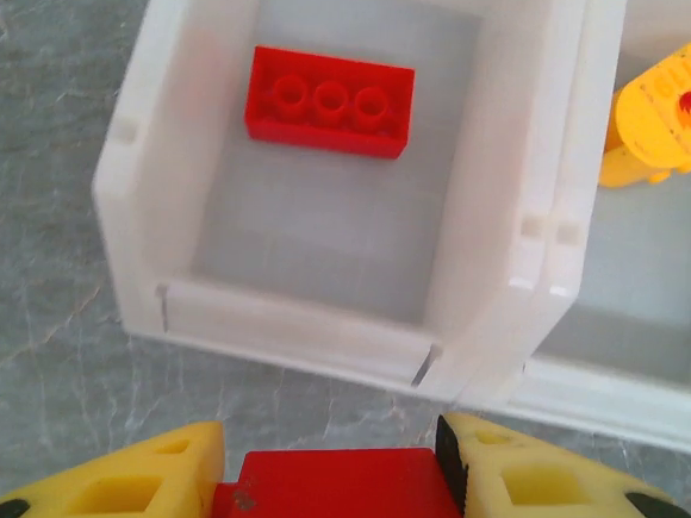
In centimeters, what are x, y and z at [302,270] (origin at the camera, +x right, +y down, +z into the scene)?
(-1.8, 0.5, 19.8)

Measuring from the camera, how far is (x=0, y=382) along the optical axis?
0.18 m

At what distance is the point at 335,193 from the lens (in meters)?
0.20

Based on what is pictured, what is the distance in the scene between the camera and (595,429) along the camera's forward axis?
0.559 ft

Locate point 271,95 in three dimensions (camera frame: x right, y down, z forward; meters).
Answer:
(-0.029, -0.064, 0.184)

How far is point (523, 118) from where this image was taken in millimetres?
139

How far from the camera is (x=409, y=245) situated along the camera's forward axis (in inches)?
8.01

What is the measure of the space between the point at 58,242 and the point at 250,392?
10.2 centimetres

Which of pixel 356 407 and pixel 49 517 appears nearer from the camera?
pixel 49 517

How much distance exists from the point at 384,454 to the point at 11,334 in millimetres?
170

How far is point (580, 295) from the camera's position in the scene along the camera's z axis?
0.683ft

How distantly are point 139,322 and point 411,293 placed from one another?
10.8 centimetres

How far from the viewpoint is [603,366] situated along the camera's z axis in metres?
0.21

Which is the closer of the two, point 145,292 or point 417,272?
point 145,292

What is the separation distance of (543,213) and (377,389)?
104mm

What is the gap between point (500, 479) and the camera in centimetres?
6.6
